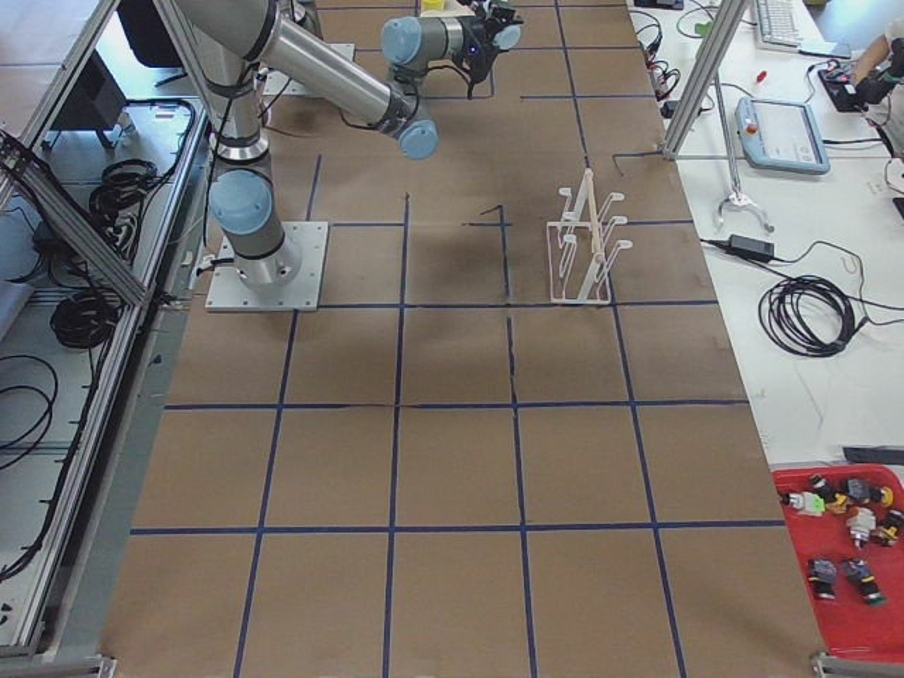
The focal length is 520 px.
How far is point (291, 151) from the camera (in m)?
1.432
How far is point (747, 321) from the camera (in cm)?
123.9
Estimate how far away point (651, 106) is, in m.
1.511
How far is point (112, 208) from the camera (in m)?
2.154
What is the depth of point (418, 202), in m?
1.334
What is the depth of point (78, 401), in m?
1.774
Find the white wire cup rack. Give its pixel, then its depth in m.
(581, 252), 1.244 m
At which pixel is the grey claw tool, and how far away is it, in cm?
(736, 194), 141.8 cm
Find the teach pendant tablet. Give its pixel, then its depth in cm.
(777, 136), 151.6 cm
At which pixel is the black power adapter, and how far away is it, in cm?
(754, 247), 132.7 cm
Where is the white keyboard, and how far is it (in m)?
(780, 28), 1.765 m
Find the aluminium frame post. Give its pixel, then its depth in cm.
(722, 27), 110.4 cm
